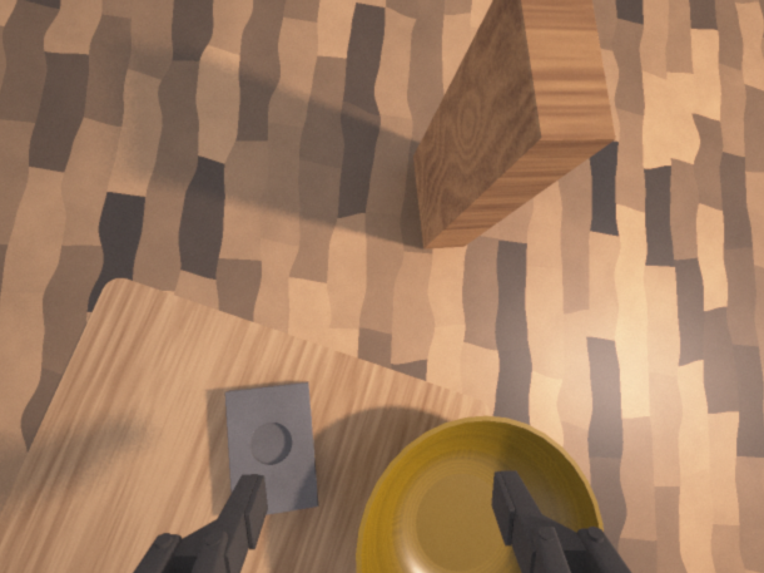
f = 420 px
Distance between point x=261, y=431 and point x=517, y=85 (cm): 24.6cm
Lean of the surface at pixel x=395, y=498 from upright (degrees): 48 degrees
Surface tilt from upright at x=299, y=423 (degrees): 90 degrees
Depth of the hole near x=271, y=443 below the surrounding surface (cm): 0.5cm
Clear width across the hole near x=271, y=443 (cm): 2.7cm
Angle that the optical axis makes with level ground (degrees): 77 degrees
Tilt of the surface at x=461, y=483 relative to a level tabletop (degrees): 0 degrees
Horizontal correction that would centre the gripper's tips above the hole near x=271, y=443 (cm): 5.2cm
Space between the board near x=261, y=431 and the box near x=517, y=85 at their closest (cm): 13.0cm
